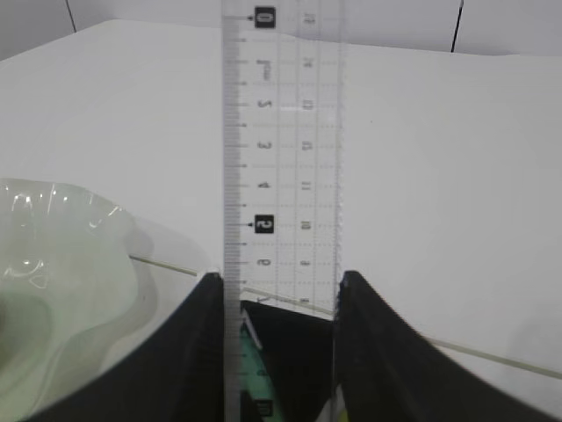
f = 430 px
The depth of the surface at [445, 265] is 0.32 meters.
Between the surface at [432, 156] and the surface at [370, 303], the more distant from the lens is the surface at [432, 156].
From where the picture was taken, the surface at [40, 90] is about 0.62 meters away.
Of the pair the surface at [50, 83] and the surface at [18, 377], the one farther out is the surface at [50, 83].
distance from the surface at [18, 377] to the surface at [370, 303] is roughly 0.25 meters
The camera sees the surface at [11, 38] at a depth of 1.10 meters.
